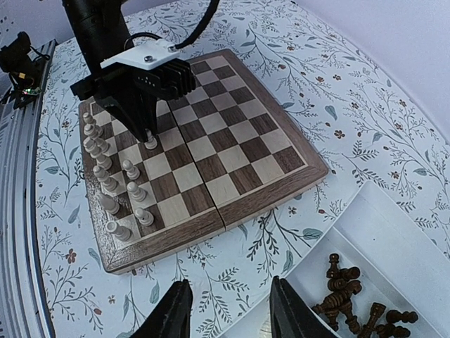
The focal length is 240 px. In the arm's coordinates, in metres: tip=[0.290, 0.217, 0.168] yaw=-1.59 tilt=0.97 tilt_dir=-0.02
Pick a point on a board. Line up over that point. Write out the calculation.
Board: at (232, 158)
Spot straight below the gripper: (230, 292)
Error right in the picture ≈ 0.006 m
Error up in the picture ≈ 0.151 m
Picture right, in the arm's axes = (cos(yaw), sin(yaw)) = (cos(-1.59), sin(-1.59)) = (-0.019, -1.000)
Picture up, in the arm's axes = (-sin(yaw), cos(yaw)) = (1.000, -0.019)
Move = error right × picture right + error up × picture up = 0.006 × (-0.019, -1.000) + 0.151 × (1.000, -0.019) = (0.151, -0.009) m
Goal = tip + move = (0.290, 0.217) + (0.151, -0.009) = (0.441, 0.208) m
Length of the move = √(0.151² + (-0.009)²) = 0.151 m
Lined up already (within 0.02 m)? 0.151 ≥ 0.02, so no
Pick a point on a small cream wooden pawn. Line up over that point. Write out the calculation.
Small cream wooden pawn: at (122, 232)
Spot straight below the gripper: (230, 292)
Error right in the picture ≈ -0.112 m
Error up in the picture ≈ 0.057 m
Picture right, in the arm's axes = (cos(yaw), sin(yaw)) = (cos(-1.59), sin(-1.59)) = (-0.019, -1.000)
Picture up, in the arm's axes = (-sin(yaw), cos(yaw)) = (1.000, -0.019)
Move = error right × picture right + error up × picture up = -0.112 × (-0.019, -1.000) + 0.057 × (1.000, -0.019) = (0.059, 0.111) m
Goal = tip + move = (0.290, 0.217) + (0.059, 0.111) = (0.349, 0.328) m
Length of the move = √(0.059² + 0.111²) = 0.126 m
Lined up already (within 0.02 m)? 0.126 ≥ 0.02, so no
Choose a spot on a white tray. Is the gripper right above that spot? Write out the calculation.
White tray: at (374, 237)
Spot straight below the gripper: (230, 292)
Error right in the picture ≈ 0.181 m
Error up in the picture ≈ 0.046 m
Picture right, in the arm's axes = (cos(yaw), sin(yaw)) = (cos(-1.59), sin(-1.59)) = (-0.019, -1.000)
Picture up, in the arm's axes = (-sin(yaw), cos(yaw)) = (1.000, -0.019)
Move = error right × picture right + error up × picture up = 0.181 × (-0.019, -1.000) + 0.046 × (1.000, -0.019) = (0.043, -0.182) m
Goal = tip + move = (0.290, 0.217) + (0.043, -0.182) = (0.333, 0.035) m
Length of the move = √(0.043² + (-0.182)²) = 0.187 m
Lined up (within 0.02 m)? 0.187 ≥ 0.02, so no
